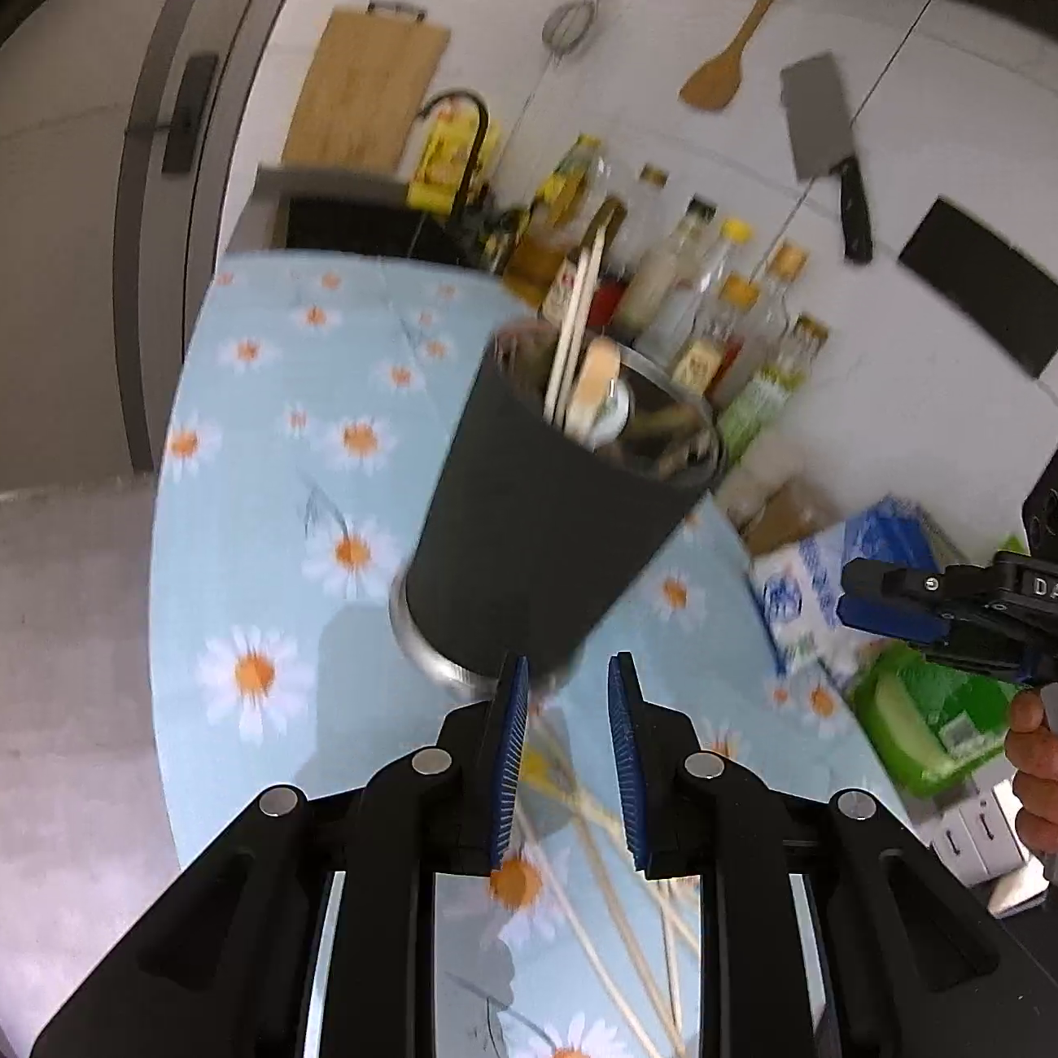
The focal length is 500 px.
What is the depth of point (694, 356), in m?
0.44
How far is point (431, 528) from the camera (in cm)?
22.0
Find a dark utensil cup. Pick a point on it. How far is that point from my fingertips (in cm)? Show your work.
Where the fingertips would meet: pixel (570, 675), depth: about 13.1 cm
Dark utensil cup: pixel (538, 531), depth: about 17.9 cm
Ahead = object depth - fingertip depth = 17.9 - 13.1 = 4.8 cm
Right of the fingertips: about -1.2 cm
Down from the fingertips: about -4.0 cm
Straight-line distance = sqrt(ahead^2 + right^2 + down^2) = sqrt(4.8^2 + (-1.2)^2 + (-4.0)^2) = 6.4 cm
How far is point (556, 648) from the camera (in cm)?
24.2
